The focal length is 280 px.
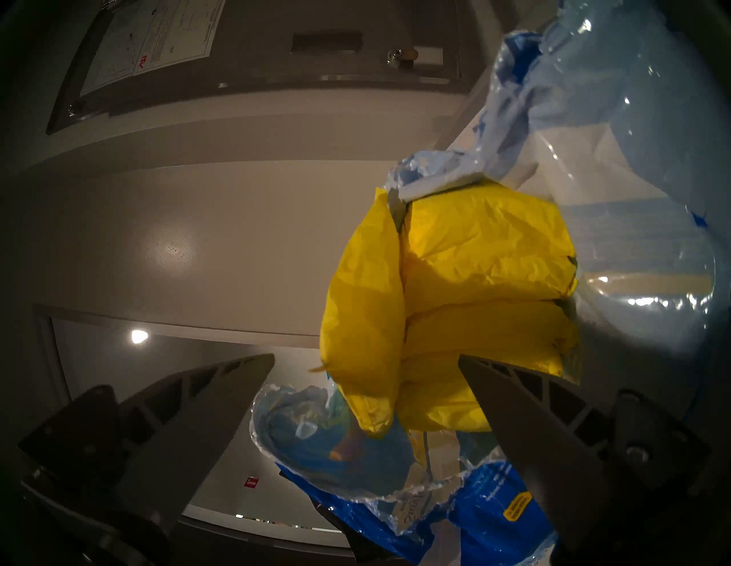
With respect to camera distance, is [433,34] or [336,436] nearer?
[336,436]

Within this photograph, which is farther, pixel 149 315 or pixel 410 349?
pixel 149 315

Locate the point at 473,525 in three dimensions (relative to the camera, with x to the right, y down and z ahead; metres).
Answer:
(0.047, 0.106, 0.103)

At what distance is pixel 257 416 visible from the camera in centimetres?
13.3

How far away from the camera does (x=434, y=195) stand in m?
0.121

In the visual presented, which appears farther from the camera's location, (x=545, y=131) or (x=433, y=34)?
(x=433, y=34)

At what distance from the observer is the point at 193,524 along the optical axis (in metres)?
0.920

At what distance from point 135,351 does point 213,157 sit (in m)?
1.963

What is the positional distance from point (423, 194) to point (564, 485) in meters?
0.115

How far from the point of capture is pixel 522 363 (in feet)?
0.419

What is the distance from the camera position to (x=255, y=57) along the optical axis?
0.980ft

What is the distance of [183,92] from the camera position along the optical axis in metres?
0.313

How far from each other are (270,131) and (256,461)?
3309 millimetres

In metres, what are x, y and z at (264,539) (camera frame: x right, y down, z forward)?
(-0.403, 1.024, 0.926)

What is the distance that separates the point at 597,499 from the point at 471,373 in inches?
2.32

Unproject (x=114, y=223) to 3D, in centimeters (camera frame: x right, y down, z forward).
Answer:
(-73.8, -18.0, 70.1)

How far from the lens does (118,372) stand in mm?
1661

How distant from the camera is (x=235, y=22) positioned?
29.6cm

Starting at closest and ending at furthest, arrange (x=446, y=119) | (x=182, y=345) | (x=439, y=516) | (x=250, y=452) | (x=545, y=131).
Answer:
(x=545, y=131) < (x=439, y=516) < (x=446, y=119) < (x=182, y=345) < (x=250, y=452)

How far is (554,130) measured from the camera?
0.069 m

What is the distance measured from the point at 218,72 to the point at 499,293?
410 millimetres

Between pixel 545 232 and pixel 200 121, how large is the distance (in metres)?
0.489

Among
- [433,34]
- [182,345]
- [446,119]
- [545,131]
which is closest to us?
[545,131]
